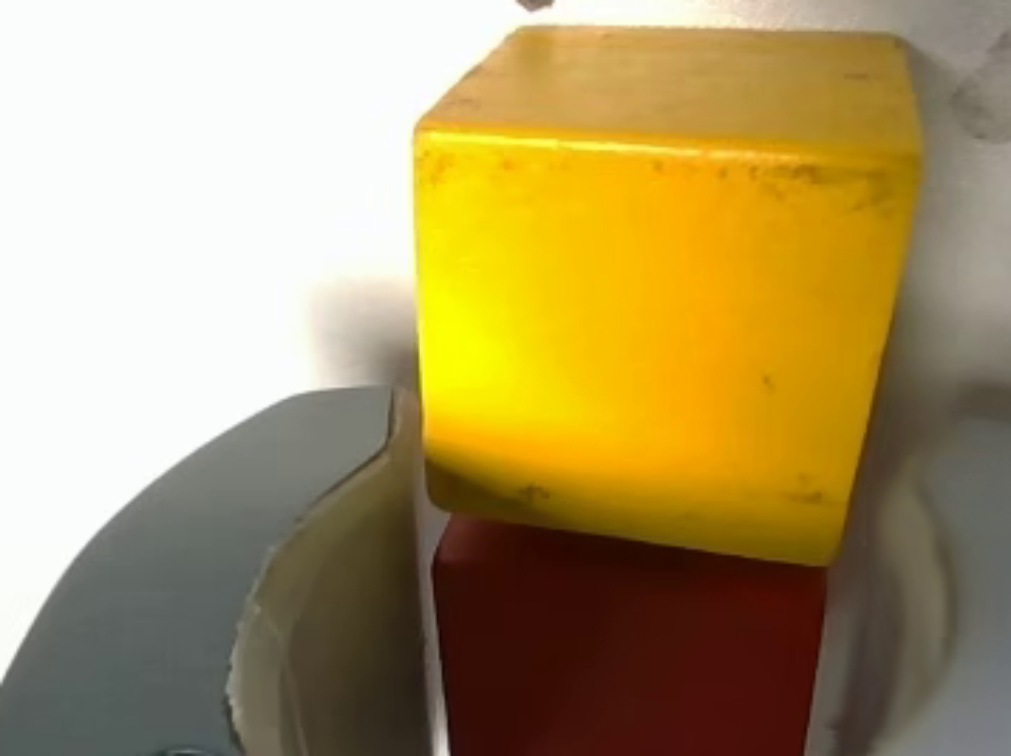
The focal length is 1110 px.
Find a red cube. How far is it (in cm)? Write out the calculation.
Position in the image: (632, 678)
Endpoints: (444, 664), (808, 716)
Span in the image = sqrt((808 - 444)^2 + (716 - 664)^2) = 368 px
Physical span ≈ 3.8 cm
Distance from the camera = focal length * physical span / span in the image = 1110 * 3.8 / 368 = 11.5 cm
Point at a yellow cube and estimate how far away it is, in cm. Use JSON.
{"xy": [672, 276], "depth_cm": 9.3}
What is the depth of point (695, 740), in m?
0.117
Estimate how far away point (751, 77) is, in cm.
10.0
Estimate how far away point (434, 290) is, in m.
0.101
